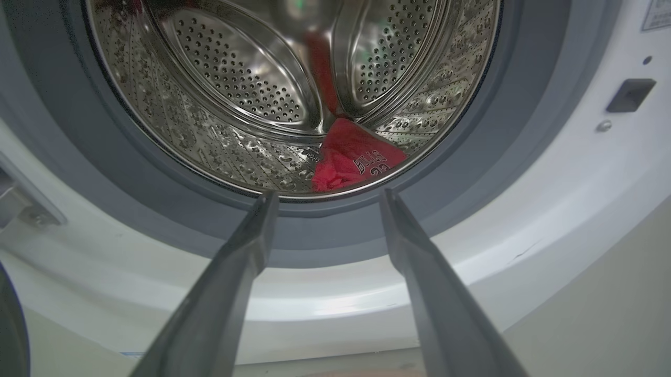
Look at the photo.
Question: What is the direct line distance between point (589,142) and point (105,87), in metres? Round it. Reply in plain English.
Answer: Point (105,87) lies at a distance from point (589,142) of about 0.36 meters.

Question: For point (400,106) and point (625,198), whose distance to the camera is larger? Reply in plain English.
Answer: When point (400,106) and point (625,198) are compared by camera distance, the farther is point (400,106).

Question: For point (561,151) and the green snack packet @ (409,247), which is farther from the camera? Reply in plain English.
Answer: The camera can't see the green snack packet from here.

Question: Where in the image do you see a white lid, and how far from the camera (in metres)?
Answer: I don't see the white lid anywhere in the frame.

